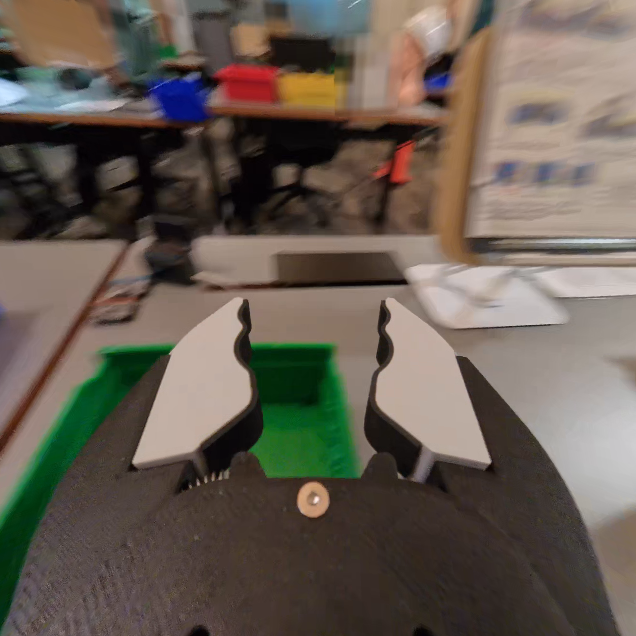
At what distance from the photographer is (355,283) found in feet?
1.630

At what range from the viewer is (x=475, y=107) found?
0.882 feet

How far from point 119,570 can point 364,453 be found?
10.93 inches

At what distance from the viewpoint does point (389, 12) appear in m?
3.975

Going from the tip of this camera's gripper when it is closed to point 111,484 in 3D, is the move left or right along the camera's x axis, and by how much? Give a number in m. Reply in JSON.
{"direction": "left", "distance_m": 0.042}

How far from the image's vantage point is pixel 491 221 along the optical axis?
0.297 m

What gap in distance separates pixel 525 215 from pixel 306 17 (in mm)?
5611

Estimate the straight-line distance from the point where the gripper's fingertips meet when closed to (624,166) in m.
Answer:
0.405

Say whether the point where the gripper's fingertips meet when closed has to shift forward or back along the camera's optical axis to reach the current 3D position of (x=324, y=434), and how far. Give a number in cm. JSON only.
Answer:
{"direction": "forward", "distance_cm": 14.9}

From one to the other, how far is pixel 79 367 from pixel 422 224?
2369 mm

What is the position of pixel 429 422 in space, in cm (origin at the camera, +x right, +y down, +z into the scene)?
(2.9, 2.7, 6.8)

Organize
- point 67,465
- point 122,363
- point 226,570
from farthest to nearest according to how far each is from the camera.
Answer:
point 122,363
point 67,465
point 226,570

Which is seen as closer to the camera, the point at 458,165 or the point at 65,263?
the point at 458,165

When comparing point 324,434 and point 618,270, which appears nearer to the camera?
point 324,434

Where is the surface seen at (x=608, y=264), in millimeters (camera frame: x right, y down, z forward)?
(360, -66, 330)

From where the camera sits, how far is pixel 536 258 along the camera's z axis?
31.3 centimetres

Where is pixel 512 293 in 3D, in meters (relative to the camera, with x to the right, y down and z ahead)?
(0.357, -0.045, 0.490)

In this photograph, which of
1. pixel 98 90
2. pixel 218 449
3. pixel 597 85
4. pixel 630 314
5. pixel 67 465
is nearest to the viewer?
pixel 218 449

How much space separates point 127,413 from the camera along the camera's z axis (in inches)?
2.76

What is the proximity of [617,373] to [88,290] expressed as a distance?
2.670ft

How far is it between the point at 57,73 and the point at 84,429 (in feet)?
6.415

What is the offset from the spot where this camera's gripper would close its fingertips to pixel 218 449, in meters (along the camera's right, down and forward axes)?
(-0.023, 0.041, -0.080)

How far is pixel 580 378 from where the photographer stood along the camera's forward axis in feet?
1.216

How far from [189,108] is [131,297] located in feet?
4.067

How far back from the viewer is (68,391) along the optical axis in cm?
31.2

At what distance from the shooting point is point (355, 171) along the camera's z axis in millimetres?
3058
